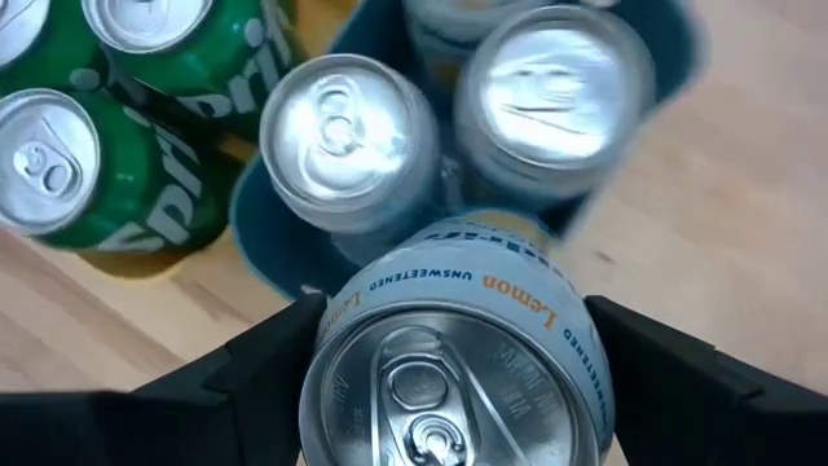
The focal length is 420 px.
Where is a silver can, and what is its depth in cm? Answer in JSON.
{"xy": [553, 102], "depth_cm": 13.7}
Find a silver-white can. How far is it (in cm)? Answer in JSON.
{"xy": [449, 25], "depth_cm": 16.1}
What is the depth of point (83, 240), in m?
0.159
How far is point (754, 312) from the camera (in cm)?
23.9
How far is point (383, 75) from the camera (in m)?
0.132
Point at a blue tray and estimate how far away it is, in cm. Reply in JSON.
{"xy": [294, 259], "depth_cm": 20.8}
